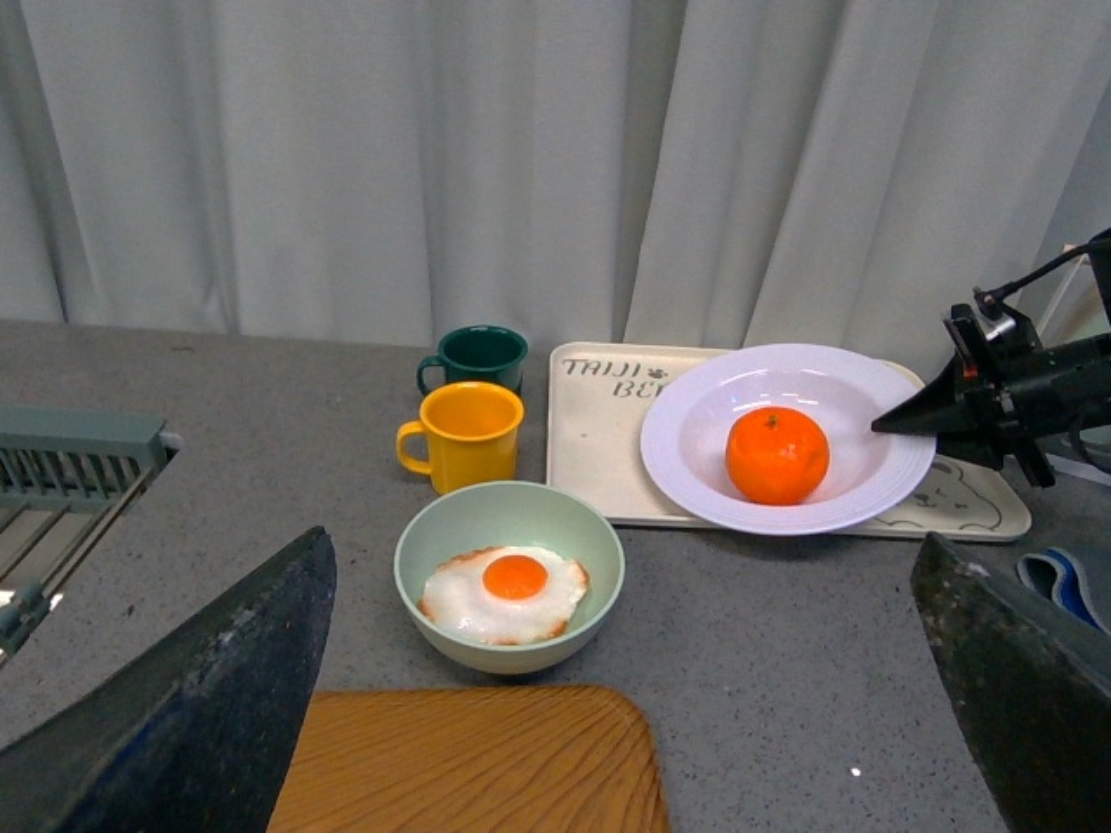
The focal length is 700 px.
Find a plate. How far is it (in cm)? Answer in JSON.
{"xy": [842, 389], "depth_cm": 58.3}
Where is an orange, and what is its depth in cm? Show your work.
Pixel: (776, 450)
Edge pixels: (726, 455), (828, 455)
Span in the image = 828 - 726 = 102 px
Physical span ~ 7.4 cm
Distance from the camera = focal length * physical span / span in the image = 700 * 7.4 / 102 = 50.8 cm
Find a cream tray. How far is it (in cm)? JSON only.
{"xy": [603, 386], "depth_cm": 68.2}
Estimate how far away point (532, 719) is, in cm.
36.6
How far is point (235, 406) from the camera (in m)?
0.631
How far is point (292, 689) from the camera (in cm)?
8.6
